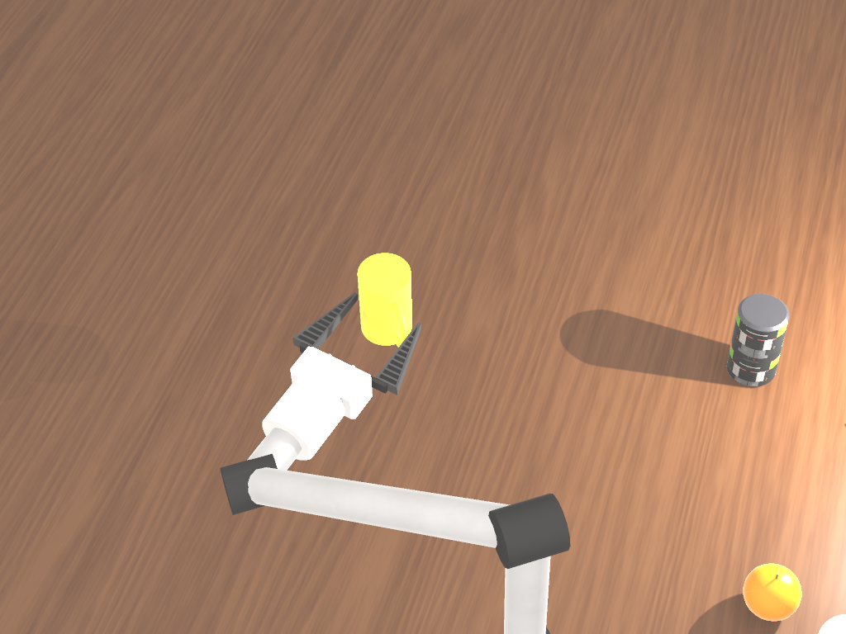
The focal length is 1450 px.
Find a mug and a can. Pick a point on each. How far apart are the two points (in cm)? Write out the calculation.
Mug: at (385, 299), depth ≈ 179.8 cm
Can: at (758, 339), depth ≈ 187.4 cm
Difference across the image ≈ 48.4 cm
Depth difference = 187.4 - 179.8 = 7.6 cm
Total distance = √(difference across the image² + depth difference²) = √(48.4² + 7.6²) = 49.0 cm
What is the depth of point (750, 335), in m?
1.875
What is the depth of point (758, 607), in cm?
168.6
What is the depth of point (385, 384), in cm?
176.1
